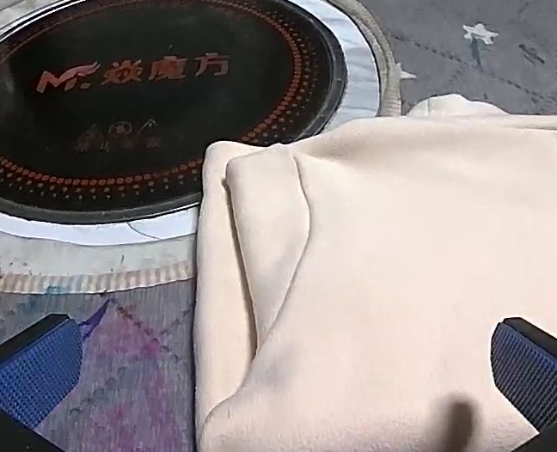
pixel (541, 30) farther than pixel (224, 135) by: 5.6 centimeters
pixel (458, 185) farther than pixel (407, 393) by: 6.6 centimeters
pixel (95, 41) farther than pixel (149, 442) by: 18.4 centimeters
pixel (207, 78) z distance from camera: 34.4 centimeters
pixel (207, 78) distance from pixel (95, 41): 9.0 centimeters
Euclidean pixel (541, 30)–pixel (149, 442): 32.9 centimeters
